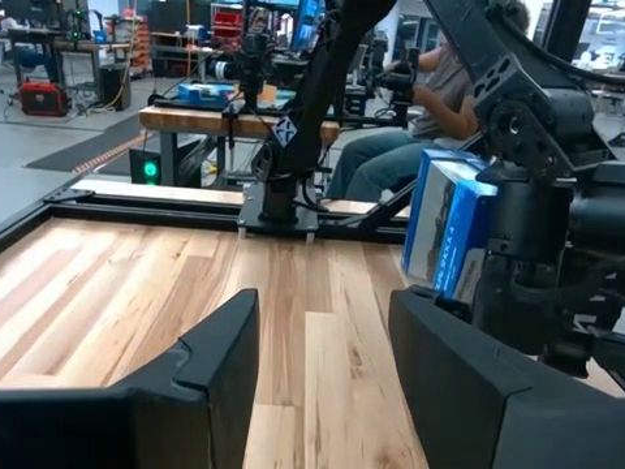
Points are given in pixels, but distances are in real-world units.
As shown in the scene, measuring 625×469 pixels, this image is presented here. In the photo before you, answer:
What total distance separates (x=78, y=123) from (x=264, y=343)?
191.78 inches

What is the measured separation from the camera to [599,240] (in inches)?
11.58

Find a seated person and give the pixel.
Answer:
[425, 104]

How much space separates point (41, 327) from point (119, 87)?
5119 millimetres

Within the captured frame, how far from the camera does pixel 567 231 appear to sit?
12.08 inches

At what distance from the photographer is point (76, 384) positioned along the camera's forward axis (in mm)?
359

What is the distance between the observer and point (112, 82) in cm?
477.2

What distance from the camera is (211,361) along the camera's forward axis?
6.8cm

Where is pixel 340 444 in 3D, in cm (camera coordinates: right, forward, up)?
(2.2, 33.3, -16.7)

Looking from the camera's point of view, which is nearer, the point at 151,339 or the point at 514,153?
the point at 514,153

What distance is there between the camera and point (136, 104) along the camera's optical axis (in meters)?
5.05

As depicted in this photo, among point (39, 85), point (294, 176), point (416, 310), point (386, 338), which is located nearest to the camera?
point (416, 310)

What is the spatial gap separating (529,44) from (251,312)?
344 millimetres

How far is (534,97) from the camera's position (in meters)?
0.31

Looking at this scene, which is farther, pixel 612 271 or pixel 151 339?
pixel 151 339

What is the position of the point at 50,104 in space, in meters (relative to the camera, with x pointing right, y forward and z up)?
(-2.825, 4.406, 1.394)

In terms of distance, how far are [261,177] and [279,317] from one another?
0.25 metres

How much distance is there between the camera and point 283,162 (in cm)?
61.9
